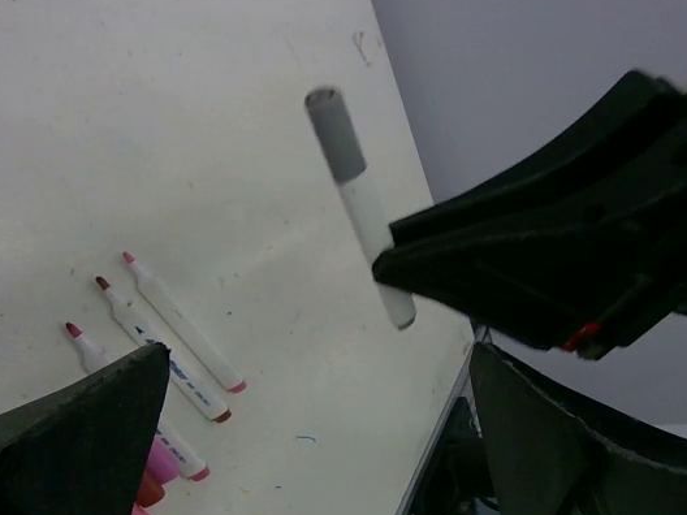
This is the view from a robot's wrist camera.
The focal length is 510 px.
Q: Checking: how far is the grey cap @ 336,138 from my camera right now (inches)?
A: 6.3 inches
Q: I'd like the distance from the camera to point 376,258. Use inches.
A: 7.7 inches
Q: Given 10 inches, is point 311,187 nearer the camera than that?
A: nope
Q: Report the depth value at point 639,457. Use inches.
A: 2.7 inches
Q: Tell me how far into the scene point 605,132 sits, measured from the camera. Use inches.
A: 7.2 inches
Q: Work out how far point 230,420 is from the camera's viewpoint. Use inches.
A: 12.3 inches
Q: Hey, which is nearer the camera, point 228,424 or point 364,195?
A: point 364,195
